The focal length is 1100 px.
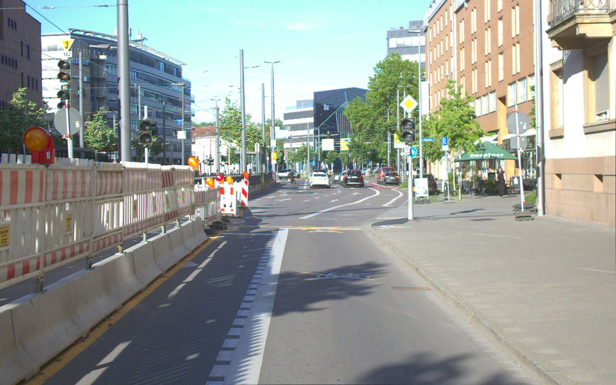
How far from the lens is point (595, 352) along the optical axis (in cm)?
883

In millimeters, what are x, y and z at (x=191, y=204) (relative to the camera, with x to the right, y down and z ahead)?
(-2156, 294, 20755)

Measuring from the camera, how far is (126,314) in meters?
11.6

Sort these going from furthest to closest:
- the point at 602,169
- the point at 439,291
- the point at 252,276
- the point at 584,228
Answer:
the point at 602,169 → the point at 584,228 → the point at 252,276 → the point at 439,291

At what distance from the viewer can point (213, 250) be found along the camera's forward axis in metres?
20.3

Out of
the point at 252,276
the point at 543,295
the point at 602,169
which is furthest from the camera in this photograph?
the point at 602,169

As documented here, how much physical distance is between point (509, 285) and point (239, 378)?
6.54m

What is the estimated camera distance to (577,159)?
1128 inches

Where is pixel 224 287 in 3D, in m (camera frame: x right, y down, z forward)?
(-1.07, 1.28, 14.35)

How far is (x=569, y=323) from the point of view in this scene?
1041cm

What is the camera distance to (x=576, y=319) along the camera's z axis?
10.7 meters

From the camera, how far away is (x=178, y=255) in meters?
17.3

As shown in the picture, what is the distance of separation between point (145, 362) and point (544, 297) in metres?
5.45

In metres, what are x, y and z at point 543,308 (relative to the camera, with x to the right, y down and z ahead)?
(2.49, 1.25, 11.54)

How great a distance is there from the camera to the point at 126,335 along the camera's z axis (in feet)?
33.2

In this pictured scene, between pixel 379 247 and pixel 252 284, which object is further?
pixel 379 247

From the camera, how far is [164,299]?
1304 cm

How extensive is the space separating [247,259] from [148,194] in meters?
4.35

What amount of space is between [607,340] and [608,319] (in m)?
1.32

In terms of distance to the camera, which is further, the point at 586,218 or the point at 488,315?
the point at 586,218

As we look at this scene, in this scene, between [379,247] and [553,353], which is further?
[379,247]

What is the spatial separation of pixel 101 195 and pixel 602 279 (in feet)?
21.7

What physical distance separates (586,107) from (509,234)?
6.23m
